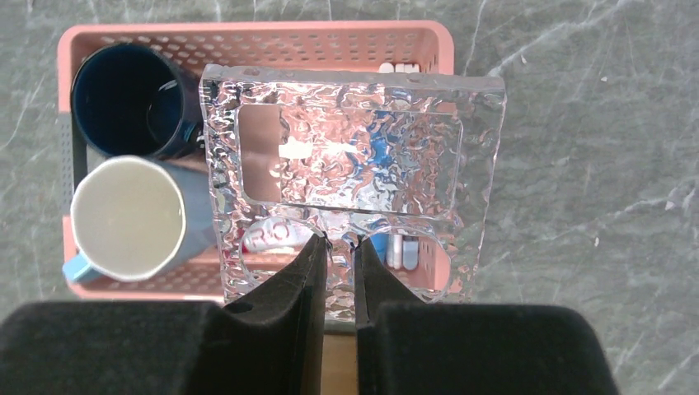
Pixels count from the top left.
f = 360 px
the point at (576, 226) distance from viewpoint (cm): 34
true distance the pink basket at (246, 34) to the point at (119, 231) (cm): 17
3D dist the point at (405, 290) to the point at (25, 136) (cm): 45
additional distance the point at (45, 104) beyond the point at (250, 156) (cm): 23
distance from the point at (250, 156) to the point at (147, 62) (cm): 22
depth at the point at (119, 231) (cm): 25
